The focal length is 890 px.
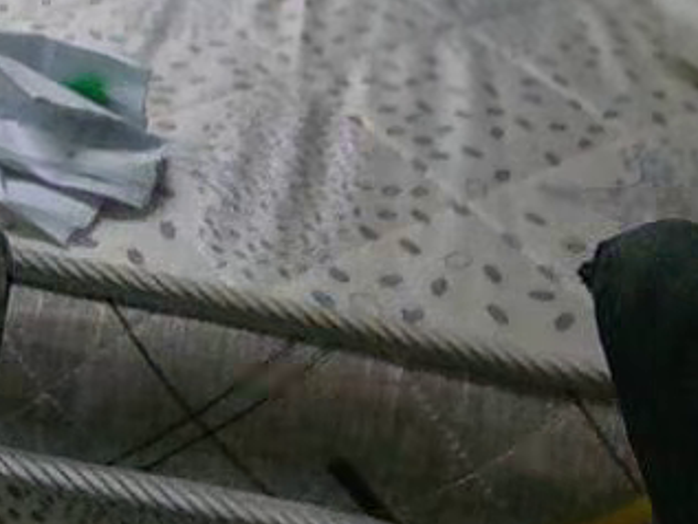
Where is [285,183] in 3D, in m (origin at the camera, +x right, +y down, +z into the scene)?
(-0.025, -0.030, 0.342)

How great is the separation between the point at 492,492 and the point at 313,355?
7.4 cm

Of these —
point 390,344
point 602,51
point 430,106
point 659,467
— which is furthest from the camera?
point 602,51

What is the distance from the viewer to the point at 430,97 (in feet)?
1.32

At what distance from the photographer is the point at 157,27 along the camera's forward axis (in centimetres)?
41.4

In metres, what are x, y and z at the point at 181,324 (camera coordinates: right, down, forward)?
(-0.055, 0.021, 0.291)

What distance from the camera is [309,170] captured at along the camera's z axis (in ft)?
1.15

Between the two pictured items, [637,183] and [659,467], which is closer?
[659,467]

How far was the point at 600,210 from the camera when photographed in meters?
0.36

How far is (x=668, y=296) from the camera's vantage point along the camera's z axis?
0.09 meters

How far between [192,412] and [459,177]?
0.14 meters

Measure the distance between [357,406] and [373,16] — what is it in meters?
0.23

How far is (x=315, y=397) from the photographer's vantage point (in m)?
0.29

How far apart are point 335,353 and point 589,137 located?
17.2 centimetres

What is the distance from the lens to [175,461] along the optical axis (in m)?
0.30

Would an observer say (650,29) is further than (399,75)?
Yes

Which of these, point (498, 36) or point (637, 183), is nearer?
point (637, 183)

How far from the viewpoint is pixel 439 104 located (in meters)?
0.40

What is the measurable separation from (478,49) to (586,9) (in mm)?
88

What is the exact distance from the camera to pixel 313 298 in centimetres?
30.3

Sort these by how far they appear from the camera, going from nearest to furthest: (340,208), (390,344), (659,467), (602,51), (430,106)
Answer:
1. (659,467)
2. (390,344)
3. (340,208)
4. (430,106)
5. (602,51)

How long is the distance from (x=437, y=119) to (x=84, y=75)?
0.492 feet

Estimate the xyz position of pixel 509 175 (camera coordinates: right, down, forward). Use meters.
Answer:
(0.063, -0.035, 0.368)
